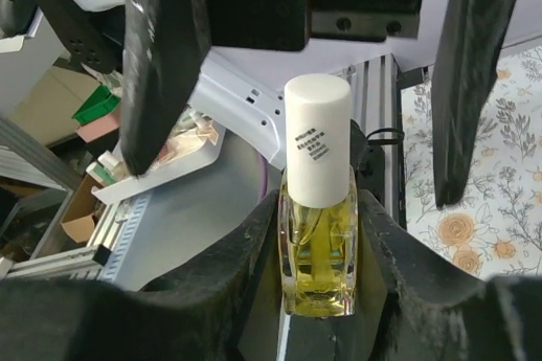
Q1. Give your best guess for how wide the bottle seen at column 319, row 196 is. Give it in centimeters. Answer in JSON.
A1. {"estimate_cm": 2}

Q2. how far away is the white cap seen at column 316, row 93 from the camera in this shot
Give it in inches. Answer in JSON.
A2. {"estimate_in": 4}

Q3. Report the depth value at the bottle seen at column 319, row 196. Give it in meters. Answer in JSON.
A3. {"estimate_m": 0.11}

